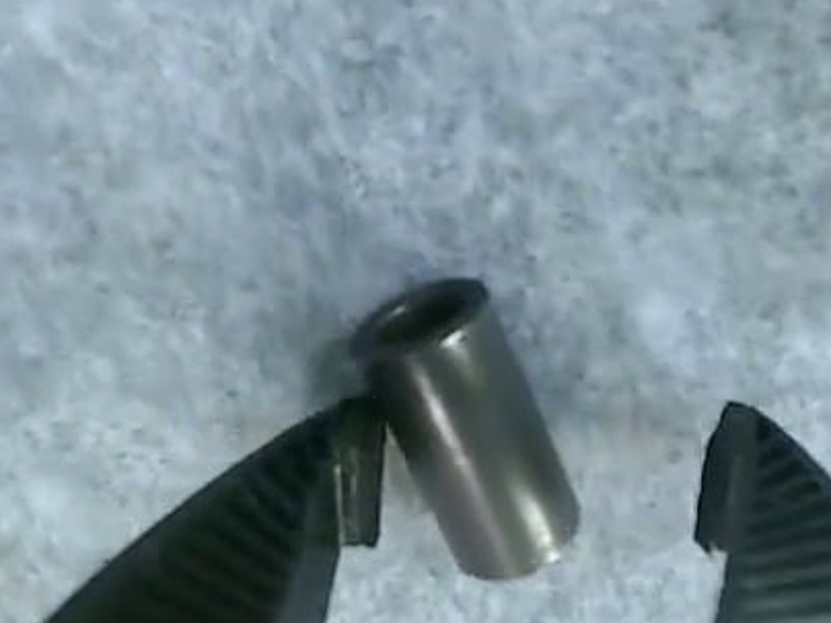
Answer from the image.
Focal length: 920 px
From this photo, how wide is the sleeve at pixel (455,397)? 1.8 centimetres
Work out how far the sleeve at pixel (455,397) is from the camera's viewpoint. 11.3 centimetres
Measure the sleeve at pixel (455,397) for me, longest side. 4.0 centimetres
